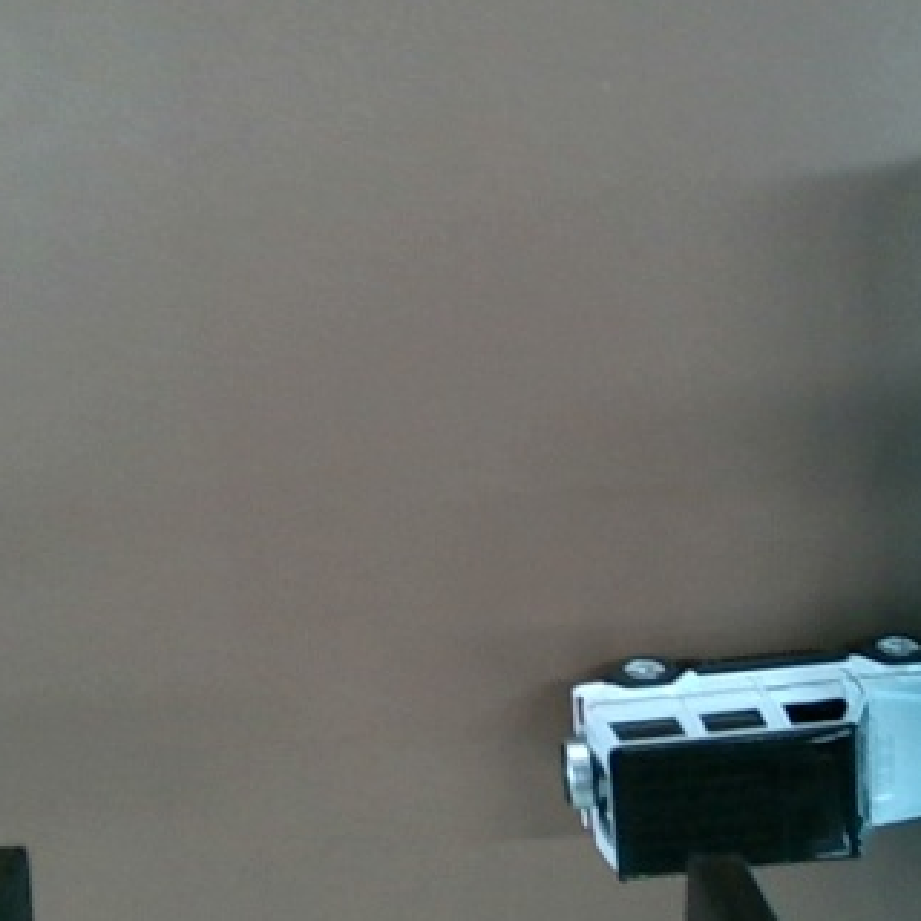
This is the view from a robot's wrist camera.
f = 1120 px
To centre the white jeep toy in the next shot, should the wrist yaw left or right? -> right
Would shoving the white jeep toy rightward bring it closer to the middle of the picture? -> no
